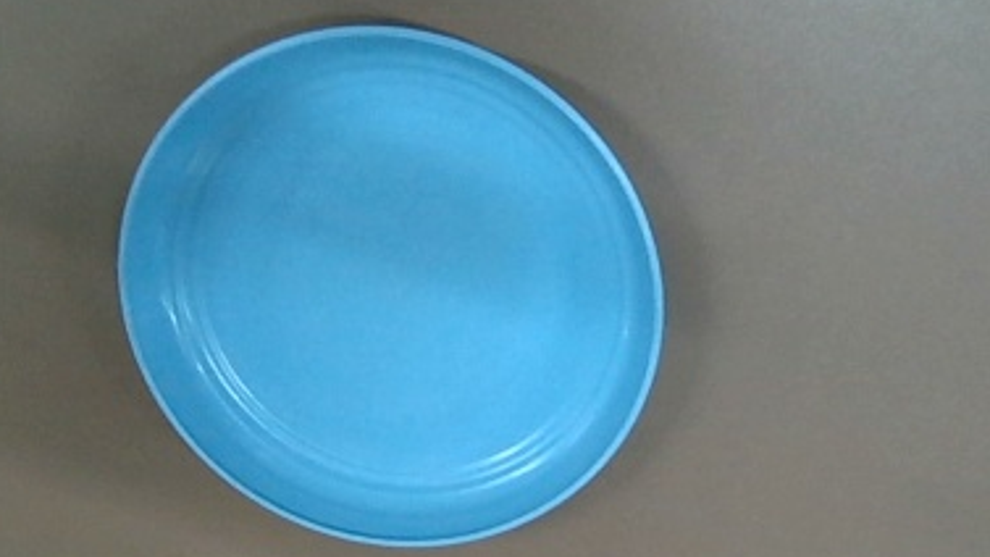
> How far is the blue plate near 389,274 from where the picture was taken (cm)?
approx. 38.1cm
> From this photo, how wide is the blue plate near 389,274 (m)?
approx. 0.195m
